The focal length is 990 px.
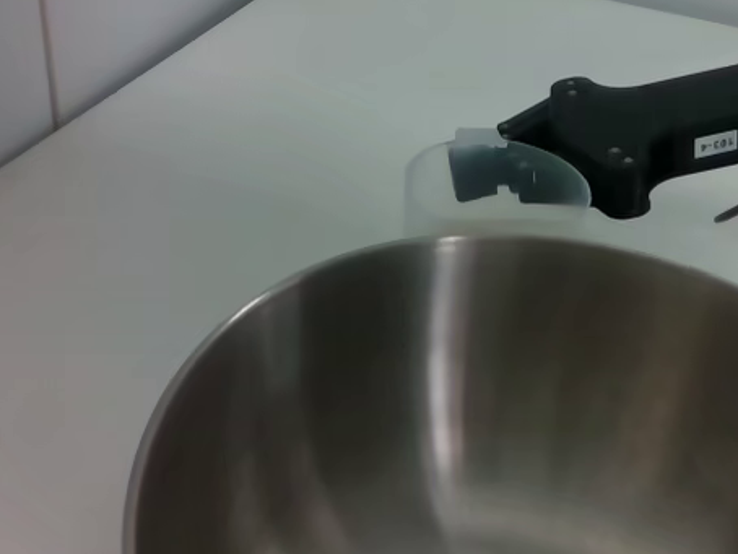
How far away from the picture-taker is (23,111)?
0.504m

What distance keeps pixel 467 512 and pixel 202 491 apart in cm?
10.9

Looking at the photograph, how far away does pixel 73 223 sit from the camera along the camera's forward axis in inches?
18.23

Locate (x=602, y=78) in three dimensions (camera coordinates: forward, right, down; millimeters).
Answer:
(632, 149, -127)

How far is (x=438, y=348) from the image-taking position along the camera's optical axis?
32.9cm

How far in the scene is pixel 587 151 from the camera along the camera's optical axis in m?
0.383

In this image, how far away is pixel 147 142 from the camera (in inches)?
20.77

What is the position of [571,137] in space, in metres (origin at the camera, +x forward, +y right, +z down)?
(0.386, 0.079, -0.055)

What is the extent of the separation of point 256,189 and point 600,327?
0.224 metres

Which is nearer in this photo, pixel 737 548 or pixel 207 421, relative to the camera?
pixel 207 421

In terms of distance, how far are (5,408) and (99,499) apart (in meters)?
0.059

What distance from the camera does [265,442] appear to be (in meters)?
0.293

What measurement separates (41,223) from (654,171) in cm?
27.4

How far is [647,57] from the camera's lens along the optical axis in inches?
26.12

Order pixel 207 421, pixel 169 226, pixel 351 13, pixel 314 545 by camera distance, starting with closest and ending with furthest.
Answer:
pixel 207 421, pixel 314 545, pixel 169 226, pixel 351 13

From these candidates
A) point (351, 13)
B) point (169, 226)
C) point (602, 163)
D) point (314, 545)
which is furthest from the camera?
point (351, 13)

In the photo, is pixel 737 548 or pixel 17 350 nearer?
pixel 737 548

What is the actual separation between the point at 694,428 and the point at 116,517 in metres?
0.192

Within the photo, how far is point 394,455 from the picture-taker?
33.0cm

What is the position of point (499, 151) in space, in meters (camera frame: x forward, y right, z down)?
(0.396, 0.052, -0.050)

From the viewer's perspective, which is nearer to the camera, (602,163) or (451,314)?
(451,314)

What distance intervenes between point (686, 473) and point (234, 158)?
289 millimetres

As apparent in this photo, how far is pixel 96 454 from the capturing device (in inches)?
13.92
